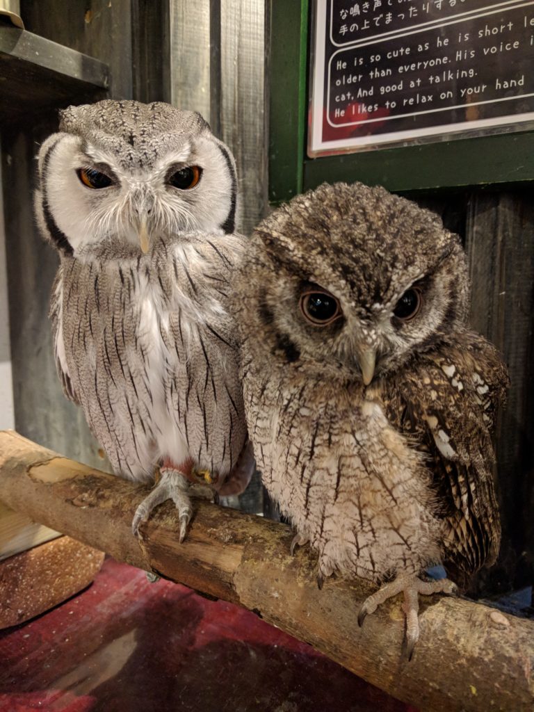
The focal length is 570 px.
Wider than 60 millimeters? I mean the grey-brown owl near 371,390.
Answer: yes
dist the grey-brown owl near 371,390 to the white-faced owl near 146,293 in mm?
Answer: 115 millimeters
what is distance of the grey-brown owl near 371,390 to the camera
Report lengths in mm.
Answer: 216 millimeters
